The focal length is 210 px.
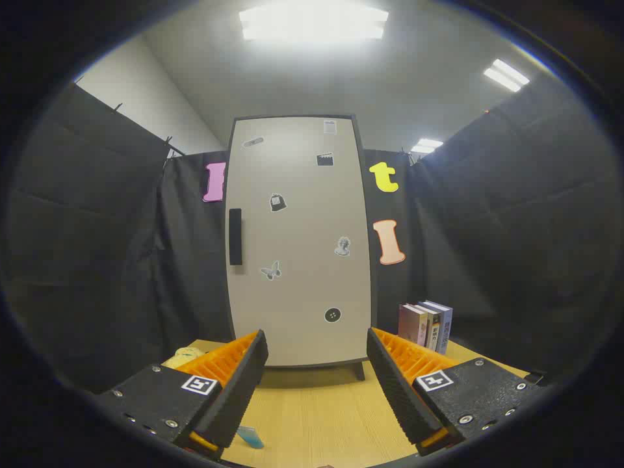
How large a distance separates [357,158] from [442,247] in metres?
0.854

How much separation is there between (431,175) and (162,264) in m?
1.808

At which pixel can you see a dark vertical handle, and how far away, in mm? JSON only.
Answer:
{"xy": [234, 236], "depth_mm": 478}

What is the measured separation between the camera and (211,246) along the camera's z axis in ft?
4.047

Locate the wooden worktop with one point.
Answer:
[320,409]

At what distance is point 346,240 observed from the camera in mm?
500

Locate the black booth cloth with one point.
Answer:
(105, 260)

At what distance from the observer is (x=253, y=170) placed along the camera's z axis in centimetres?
51.4

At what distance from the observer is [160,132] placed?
1.370 m

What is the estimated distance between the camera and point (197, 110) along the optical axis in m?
1.993

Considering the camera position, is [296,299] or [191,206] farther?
[191,206]

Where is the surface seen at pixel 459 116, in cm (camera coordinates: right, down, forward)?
(199.9, -191.5, 194.6)

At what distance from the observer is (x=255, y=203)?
50.2cm

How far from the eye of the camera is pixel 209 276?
1.168 metres

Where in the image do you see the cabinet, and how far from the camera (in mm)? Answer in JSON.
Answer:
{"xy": [300, 247], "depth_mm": 492}

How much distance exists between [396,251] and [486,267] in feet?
2.290

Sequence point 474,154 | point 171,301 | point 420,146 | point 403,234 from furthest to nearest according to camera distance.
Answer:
point 420,146, point 403,234, point 171,301, point 474,154

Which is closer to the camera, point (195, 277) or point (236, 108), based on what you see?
point (195, 277)

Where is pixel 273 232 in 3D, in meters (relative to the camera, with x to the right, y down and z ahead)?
(-0.089, -0.005, 0.494)

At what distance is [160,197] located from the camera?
121.9cm

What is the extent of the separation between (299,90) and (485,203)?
229.3 cm
